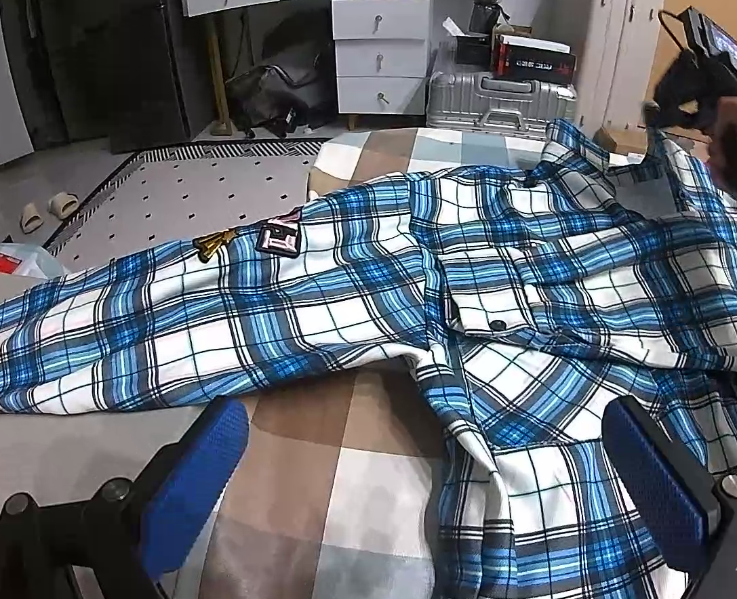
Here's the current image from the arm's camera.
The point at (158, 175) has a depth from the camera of 1417 millimeters.
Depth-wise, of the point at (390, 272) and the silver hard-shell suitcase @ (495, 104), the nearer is the point at (390, 272).
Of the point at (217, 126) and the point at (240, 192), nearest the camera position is the point at (240, 192).
